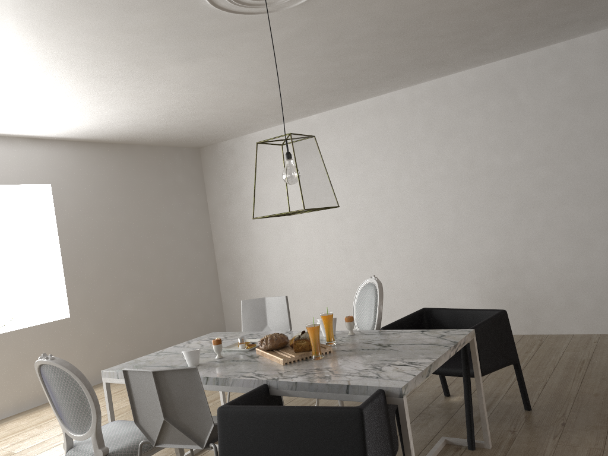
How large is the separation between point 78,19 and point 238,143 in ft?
11.9

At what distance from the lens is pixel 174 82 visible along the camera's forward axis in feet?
12.6

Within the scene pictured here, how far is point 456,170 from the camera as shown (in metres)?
4.80

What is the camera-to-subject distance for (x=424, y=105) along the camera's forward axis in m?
4.92

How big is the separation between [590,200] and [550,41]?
1303 mm

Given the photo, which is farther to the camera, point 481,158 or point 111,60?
point 481,158

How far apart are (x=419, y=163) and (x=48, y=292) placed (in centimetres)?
383

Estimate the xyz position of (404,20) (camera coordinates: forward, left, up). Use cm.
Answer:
(326, -62, 129)

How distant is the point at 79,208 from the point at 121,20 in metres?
2.89

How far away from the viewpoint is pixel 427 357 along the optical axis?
2197mm

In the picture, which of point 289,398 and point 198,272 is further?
point 198,272

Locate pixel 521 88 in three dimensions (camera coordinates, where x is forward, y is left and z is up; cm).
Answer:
(443, -183, 118)

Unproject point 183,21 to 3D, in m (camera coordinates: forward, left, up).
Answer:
(2.81, 0.64, 1.10)

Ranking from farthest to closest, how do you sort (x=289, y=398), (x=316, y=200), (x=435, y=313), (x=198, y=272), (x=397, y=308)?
(x=198, y=272) → (x=397, y=308) → (x=289, y=398) → (x=435, y=313) → (x=316, y=200)

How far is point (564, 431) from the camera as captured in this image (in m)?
2.62

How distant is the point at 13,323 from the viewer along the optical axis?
490cm

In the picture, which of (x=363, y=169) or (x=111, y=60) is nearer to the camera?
(x=111, y=60)

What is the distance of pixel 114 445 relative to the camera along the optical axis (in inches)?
89.2

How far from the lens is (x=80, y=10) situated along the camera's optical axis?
99.0 inches

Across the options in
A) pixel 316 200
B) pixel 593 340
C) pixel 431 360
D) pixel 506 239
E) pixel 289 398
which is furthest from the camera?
pixel 506 239

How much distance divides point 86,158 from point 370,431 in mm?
4504

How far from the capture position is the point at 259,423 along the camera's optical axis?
6.01 feet

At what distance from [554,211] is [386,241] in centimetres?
156
